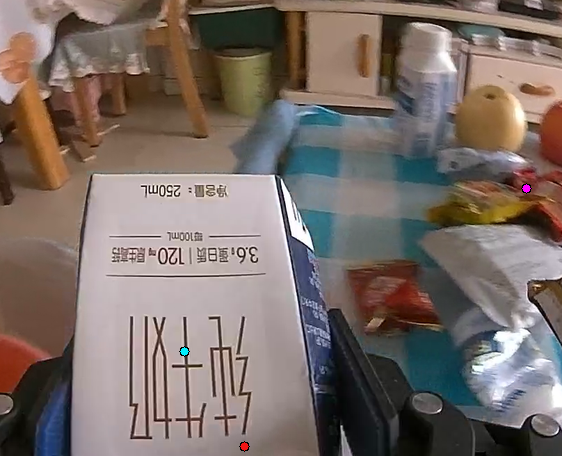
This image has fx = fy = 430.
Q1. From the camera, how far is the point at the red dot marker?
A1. 73 mm, roughly.

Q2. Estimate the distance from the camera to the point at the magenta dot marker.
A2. Close to 315 mm.

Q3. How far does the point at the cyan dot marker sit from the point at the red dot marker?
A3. Estimated: 22 mm.

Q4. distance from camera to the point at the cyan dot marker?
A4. The depth is 81 mm.

